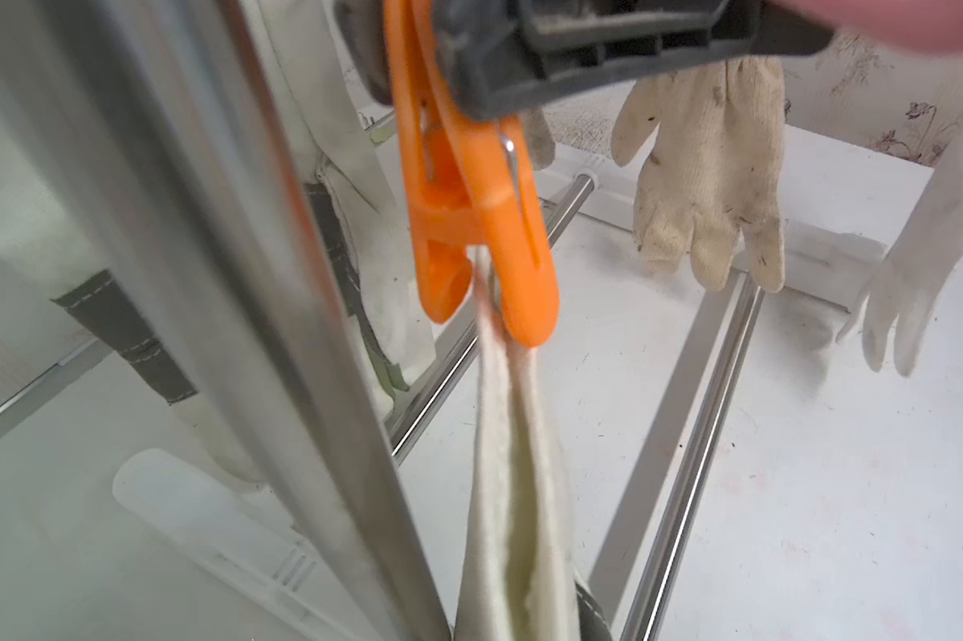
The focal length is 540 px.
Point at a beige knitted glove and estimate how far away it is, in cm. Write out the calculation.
Position in the image: (710, 161)
Endpoints: (638, 175), (780, 175)
Apparent span = 780 - 638 = 142 px
True span: about 8.8 cm
Distance from the camera = focal length * true span / apparent span = 540 * 8.8 / 142 = 33.5 cm
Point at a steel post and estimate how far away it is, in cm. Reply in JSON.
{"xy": [243, 210], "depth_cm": 5.6}
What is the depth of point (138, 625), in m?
0.280
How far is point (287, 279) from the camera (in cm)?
6.4
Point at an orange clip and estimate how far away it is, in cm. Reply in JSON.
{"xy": [486, 210], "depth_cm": 8.4}
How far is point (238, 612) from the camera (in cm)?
28.5
